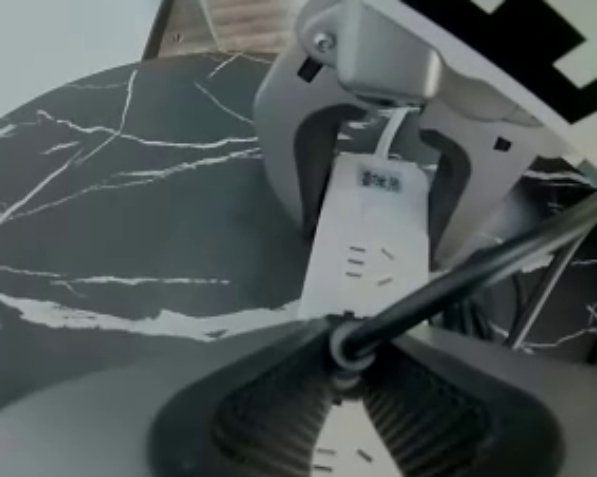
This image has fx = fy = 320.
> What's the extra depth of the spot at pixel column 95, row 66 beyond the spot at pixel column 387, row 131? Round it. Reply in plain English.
Around 59 centimetres, I think.
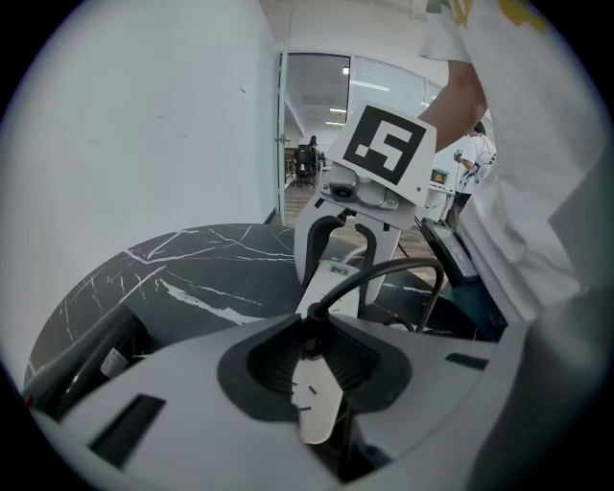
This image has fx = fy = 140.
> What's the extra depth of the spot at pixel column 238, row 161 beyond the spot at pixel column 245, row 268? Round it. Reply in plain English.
Around 68 centimetres, I think.
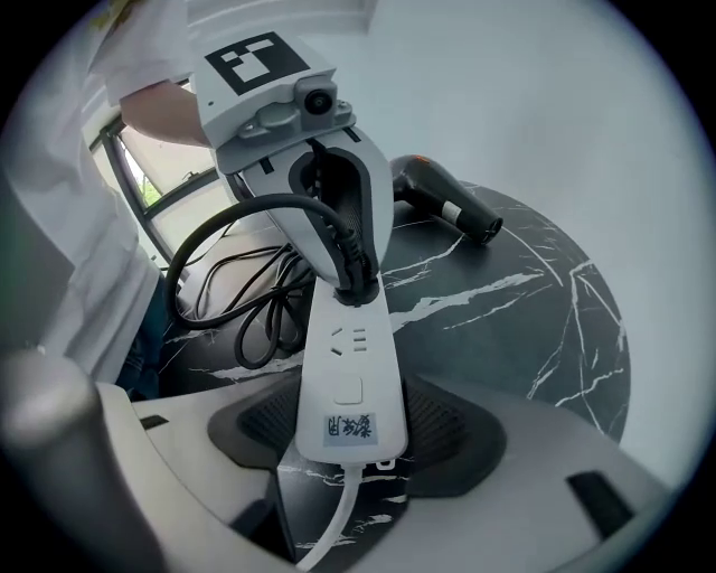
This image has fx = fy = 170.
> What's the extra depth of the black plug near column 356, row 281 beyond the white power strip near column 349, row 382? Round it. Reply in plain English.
Around 2 centimetres, I think.
